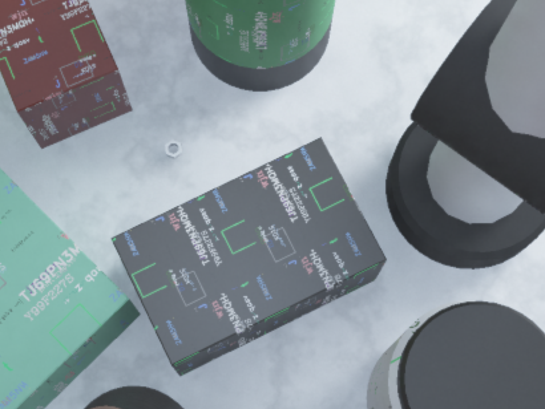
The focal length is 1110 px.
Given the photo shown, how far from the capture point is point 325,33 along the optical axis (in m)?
0.653

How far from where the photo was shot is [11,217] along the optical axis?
60.2 centimetres

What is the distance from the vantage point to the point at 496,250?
627 mm

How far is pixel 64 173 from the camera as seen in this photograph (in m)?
0.671

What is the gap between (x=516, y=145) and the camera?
19.24 inches

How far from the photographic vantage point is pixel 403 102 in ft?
2.245

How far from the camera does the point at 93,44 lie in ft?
2.017

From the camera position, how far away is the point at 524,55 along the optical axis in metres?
0.441

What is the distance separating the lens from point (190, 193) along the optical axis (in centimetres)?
66.9
